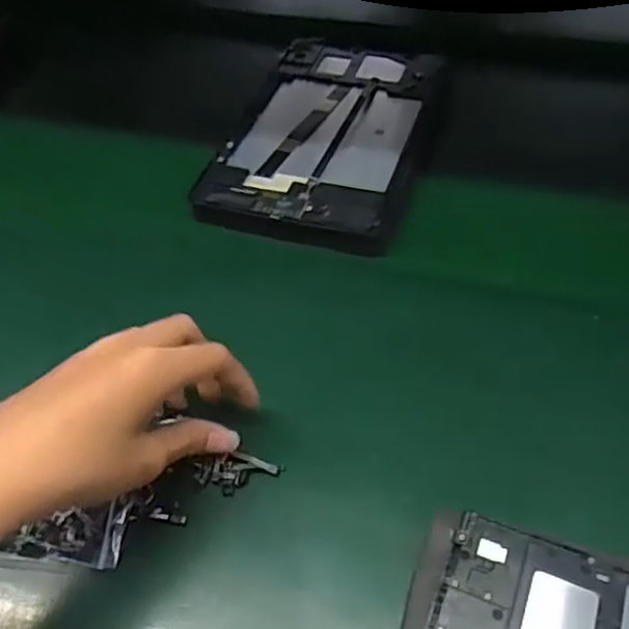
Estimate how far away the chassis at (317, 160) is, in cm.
54.1
